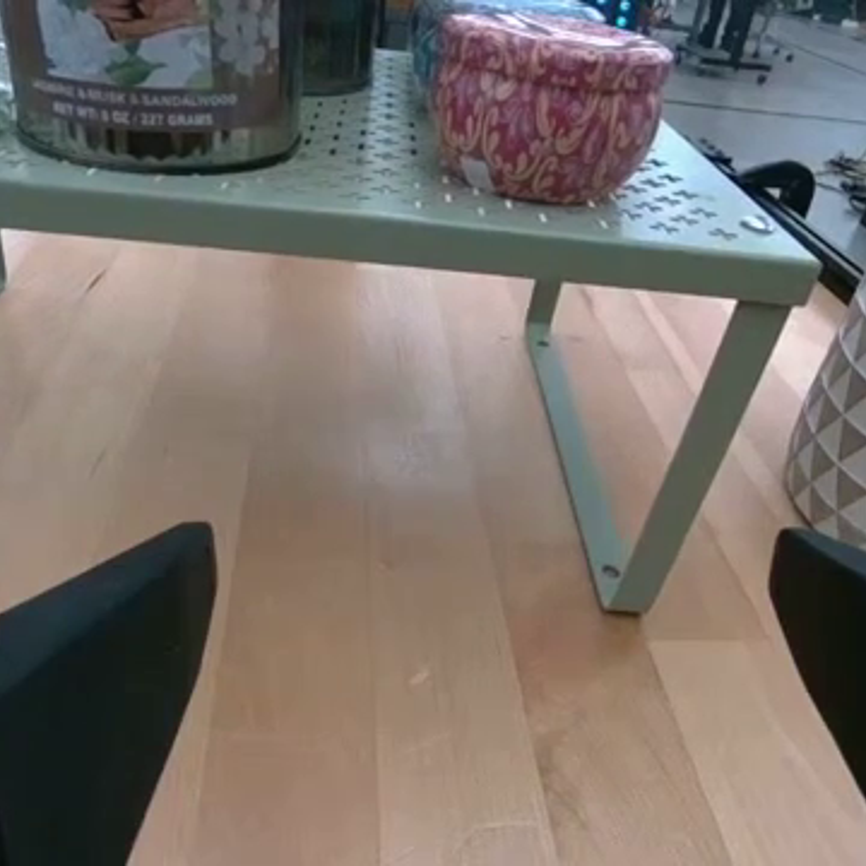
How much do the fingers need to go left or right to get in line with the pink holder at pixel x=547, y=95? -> 1.6 cm right
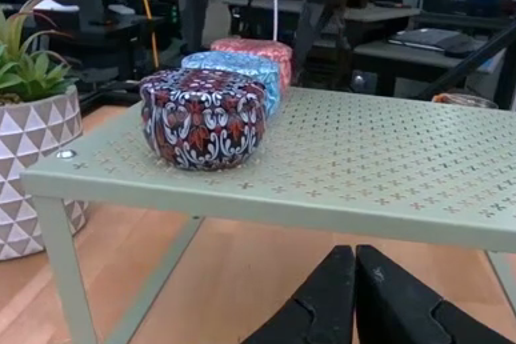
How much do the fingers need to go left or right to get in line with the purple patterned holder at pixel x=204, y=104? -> 5.5 cm left
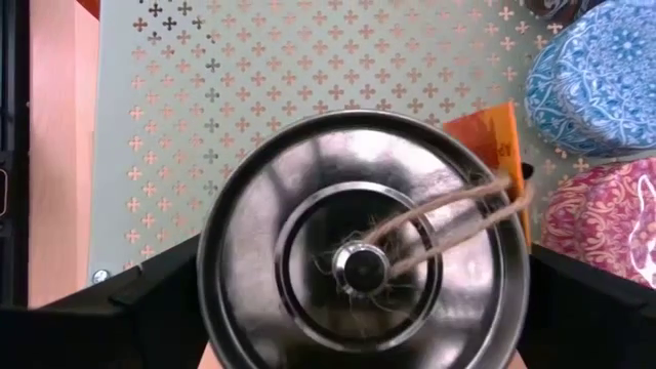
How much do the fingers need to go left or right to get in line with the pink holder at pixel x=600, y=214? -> 9.1 cm right
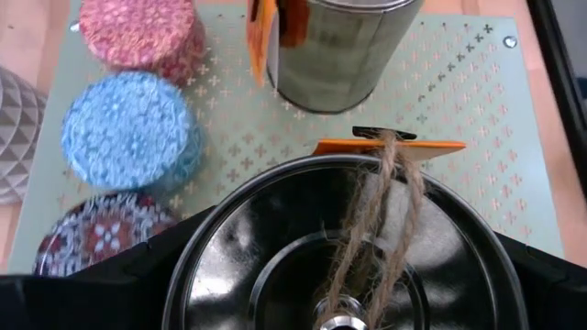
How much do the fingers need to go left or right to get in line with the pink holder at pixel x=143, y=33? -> 9.2 cm left
